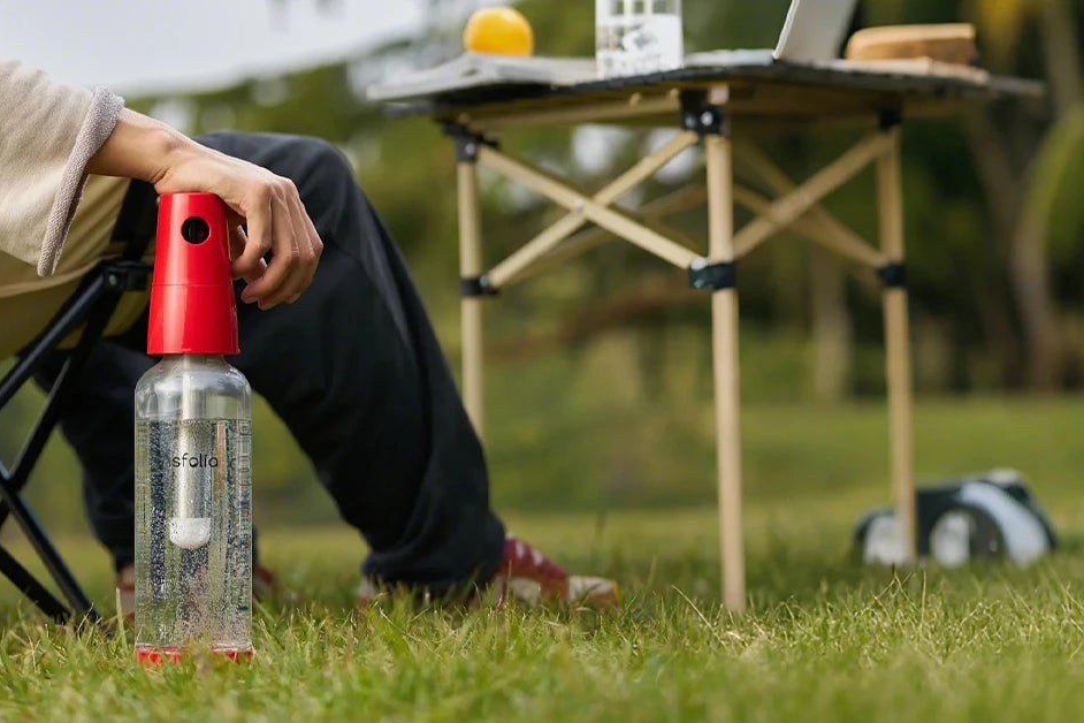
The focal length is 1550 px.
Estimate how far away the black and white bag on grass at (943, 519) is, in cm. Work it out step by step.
Edge pixels: (854, 528), (1050, 522)
Physical size ≈ 37.2 cm
Size in pixels = √((1050 − 854)² + (528 − 522)²) = 196 px
Depth = focal length × physical size / size in pixels = 1550 × 37.2 / 196 = 294.2 cm
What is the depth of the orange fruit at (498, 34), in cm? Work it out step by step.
Edge pixels: (463, 33), (533, 33)
Physical size ≈ 11.4 cm
Size in pixels = 533 − 463 = 70 px
Depth = focal length × physical size / size in pixels = 1550 × 11.4 / 70 = 252.4 cm
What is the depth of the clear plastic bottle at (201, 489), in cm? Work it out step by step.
Edge pixels: (194, 354), (194, 648)
Physical size ≈ 28.9 cm
Size in pixels = 648 − 354 = 294 px
Depth = focal length × physical size / size in pixels = 1550 × 28.9 / 294 = 152.4 cm
